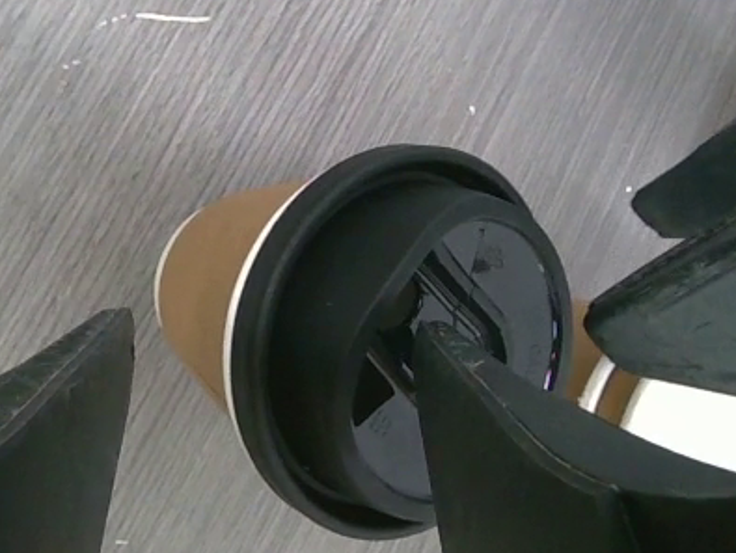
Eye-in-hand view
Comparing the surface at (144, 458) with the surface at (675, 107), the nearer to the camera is the surface at (144, 458).
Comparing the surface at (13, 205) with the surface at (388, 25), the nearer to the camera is the surface at (13, 205).
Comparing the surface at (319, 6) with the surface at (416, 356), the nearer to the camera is the surface at (416, 356).
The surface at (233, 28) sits twenty-three centimetres from the camera.
